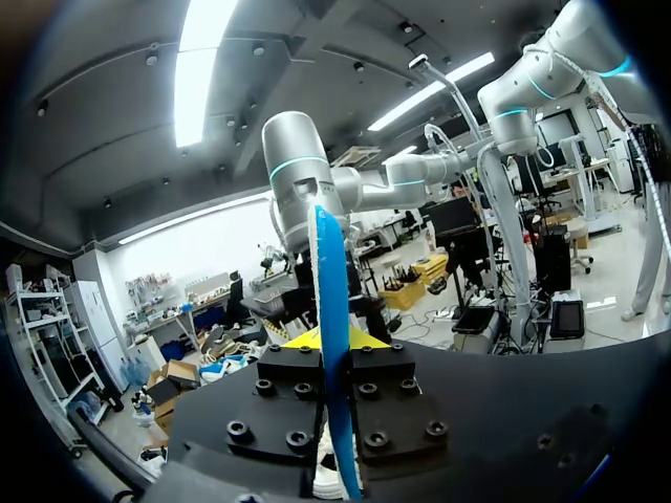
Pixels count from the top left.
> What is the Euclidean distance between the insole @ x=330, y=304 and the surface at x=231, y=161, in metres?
Estimated: 4.682m.
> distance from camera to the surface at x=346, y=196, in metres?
0.445m, roughly.
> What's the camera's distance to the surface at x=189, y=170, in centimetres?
I'd estimate 348.0cm.
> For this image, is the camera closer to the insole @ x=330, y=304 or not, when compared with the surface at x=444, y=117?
Yep.
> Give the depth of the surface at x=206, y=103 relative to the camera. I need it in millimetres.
Maybe 1320mm.
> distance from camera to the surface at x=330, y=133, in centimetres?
467.6cm.
